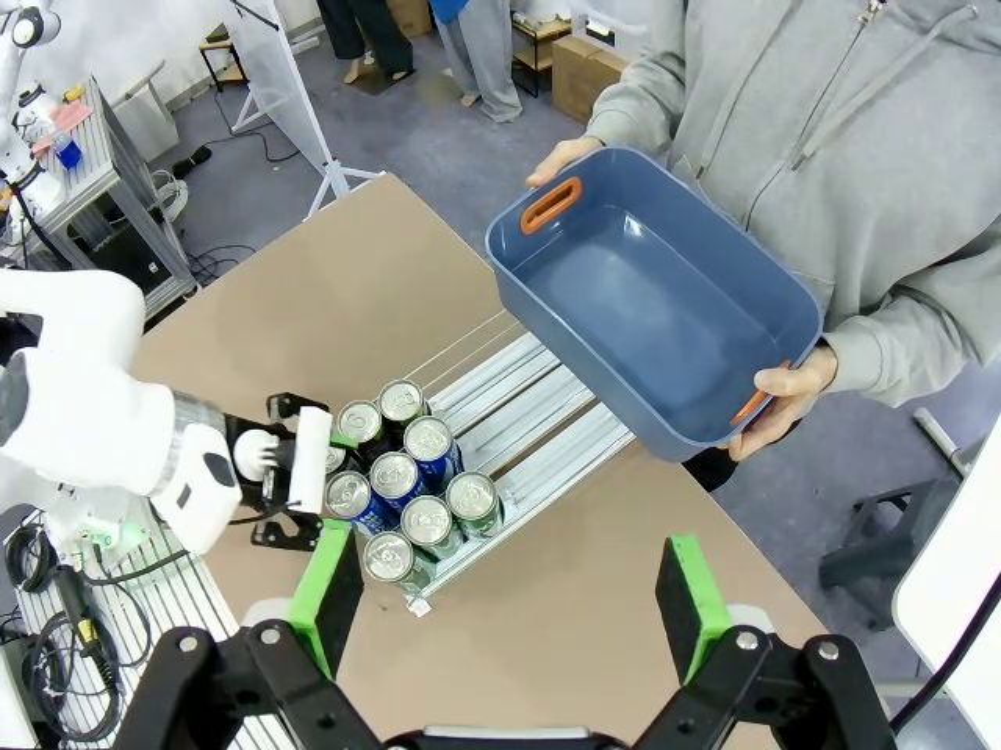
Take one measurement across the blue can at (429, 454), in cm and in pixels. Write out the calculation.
Physical size: about 4.7 cm
Endpoints: (416, 463), (453, 440)
Apparent size = sqrt((453 - 416)^2 + (463 - 440)^2) = 44 px
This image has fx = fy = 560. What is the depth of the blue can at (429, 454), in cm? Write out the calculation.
Distance = focal length * physical size / apparent size = 560 * 4.7 / 44 = 59.8 cm
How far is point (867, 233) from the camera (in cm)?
43.9
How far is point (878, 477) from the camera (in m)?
1.551
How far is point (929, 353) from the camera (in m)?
0.458
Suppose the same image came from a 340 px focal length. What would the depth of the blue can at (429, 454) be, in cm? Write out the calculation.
Distance = focal length * physical size / apparent size = 340 * 4.7 / 44 = 36.3 cm
